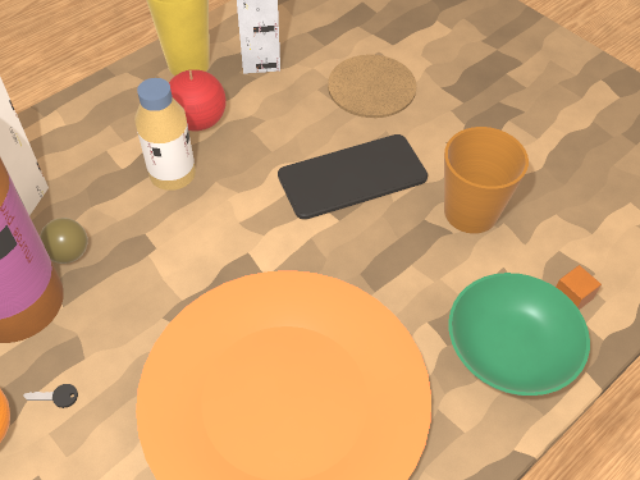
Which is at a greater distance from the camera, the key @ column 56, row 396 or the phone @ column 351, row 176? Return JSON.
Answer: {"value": "phone"}
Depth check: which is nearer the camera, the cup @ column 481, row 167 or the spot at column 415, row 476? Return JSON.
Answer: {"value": "spot at column 415, row 476"}
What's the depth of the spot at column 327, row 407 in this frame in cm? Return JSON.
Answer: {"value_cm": 63.0}
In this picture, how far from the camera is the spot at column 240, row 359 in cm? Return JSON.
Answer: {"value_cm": 65.6}
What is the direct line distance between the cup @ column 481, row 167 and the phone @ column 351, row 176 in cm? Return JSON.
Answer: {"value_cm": 13.0}
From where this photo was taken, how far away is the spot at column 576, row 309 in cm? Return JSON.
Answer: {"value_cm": 65.9}
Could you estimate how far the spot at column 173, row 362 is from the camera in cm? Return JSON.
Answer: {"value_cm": 64.3}
